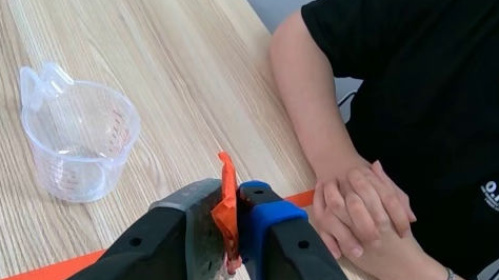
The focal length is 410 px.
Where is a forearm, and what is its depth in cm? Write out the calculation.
Position in the image: (301, 68)
Endpoints: (284, 102), (333, 82)
Span in the image = √((333 − 284)² + (102 − 82)²) = 53 px
Real span ≈ 7.7 cm
Distance = focal length × real span / span in the image = 410 × 7.7 / 53 = 59.6 cm
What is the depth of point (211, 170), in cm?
49.7
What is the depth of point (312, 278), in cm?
7.8
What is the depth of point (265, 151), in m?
0.556
